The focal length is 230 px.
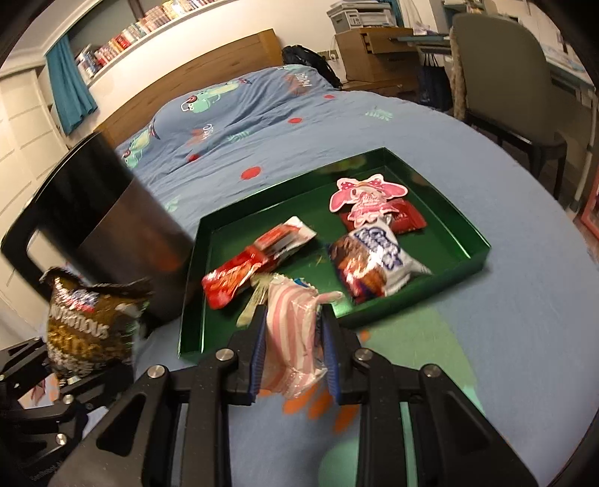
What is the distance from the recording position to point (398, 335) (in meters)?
0.157

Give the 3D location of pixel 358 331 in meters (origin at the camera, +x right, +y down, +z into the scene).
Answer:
(0.053, 0.064, 0.171)

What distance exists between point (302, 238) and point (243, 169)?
288 millimetres

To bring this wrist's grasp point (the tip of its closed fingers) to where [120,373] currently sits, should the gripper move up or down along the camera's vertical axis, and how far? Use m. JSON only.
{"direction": "down", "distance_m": 0.035}

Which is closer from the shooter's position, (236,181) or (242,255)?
(242,255)

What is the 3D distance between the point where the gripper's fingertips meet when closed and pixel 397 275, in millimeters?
88

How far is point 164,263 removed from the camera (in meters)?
0.238

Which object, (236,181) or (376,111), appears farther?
(376,111)

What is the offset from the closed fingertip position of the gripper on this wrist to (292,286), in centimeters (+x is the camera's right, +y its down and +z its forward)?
(-0.1, -1.9, -1.2)

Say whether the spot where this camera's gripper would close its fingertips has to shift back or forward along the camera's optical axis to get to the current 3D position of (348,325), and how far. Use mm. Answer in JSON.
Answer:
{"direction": "forward", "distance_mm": 41}

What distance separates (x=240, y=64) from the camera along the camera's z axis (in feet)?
3.905

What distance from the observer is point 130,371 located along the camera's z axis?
10.0 cm

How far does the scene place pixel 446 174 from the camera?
258 mm

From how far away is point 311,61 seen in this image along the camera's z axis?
3.330 ft

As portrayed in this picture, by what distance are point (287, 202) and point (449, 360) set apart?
281 mm

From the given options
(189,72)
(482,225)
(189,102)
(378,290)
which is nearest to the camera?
(378,290)

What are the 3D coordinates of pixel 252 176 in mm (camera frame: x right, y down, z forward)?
(-77, -144, 422)

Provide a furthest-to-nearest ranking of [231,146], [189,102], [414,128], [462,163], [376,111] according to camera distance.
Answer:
[189,102], [231,146], [376,111], [414,128], [462,163]

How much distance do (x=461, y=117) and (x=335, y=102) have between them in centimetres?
58.5

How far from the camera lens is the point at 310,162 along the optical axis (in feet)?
1.248

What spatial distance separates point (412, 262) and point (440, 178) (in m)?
0.180

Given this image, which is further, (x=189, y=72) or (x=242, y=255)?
(x=189, y=72)

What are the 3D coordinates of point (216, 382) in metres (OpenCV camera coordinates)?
(-0.024, 0.042, 0.063)

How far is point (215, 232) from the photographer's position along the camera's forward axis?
0.346 m

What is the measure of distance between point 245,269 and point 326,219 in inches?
4.52

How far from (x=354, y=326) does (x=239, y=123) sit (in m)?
0.783

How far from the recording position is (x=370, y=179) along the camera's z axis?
30.1 cm
